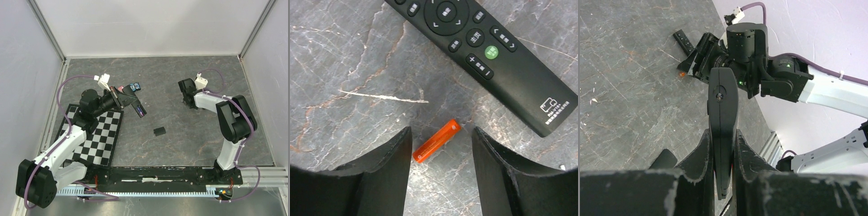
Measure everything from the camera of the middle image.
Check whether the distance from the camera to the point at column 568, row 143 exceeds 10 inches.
Nope.
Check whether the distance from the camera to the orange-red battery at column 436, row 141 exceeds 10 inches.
Nope.
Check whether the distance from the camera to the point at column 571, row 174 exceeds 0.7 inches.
Yep.
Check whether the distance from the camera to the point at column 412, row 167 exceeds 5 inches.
Yep.
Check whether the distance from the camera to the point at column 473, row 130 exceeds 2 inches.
Yep.
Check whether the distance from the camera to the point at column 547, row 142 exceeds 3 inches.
Yep.
